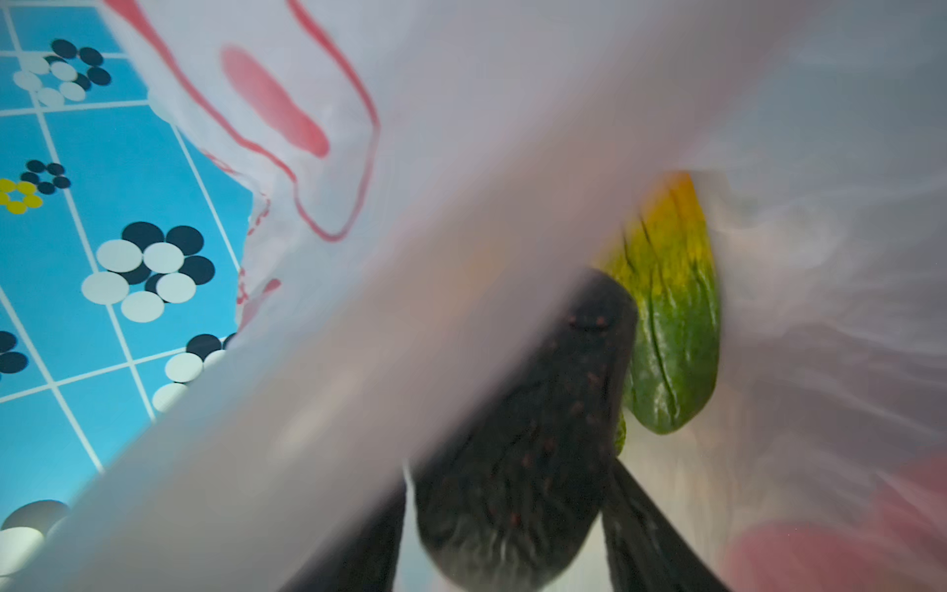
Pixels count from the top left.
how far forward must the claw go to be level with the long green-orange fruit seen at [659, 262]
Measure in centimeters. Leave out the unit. 6.0
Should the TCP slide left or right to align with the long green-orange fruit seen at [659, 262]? right
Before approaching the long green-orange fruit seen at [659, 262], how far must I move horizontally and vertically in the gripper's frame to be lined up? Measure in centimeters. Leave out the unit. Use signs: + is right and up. [6.5, 3.8]
